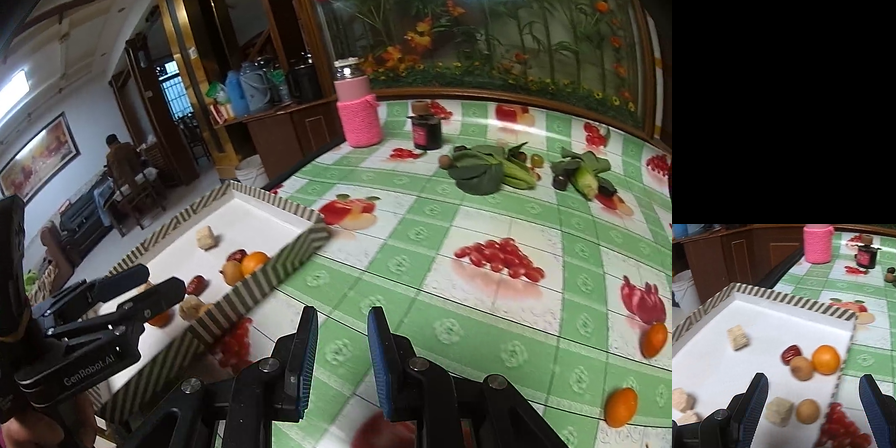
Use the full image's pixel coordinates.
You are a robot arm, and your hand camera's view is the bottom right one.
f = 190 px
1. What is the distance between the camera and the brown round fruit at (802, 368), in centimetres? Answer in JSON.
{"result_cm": 21}
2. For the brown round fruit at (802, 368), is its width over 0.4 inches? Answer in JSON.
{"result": true}
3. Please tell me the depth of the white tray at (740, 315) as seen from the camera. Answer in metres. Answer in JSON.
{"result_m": 0.31}
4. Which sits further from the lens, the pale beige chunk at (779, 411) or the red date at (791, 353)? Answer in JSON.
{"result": "red date"}
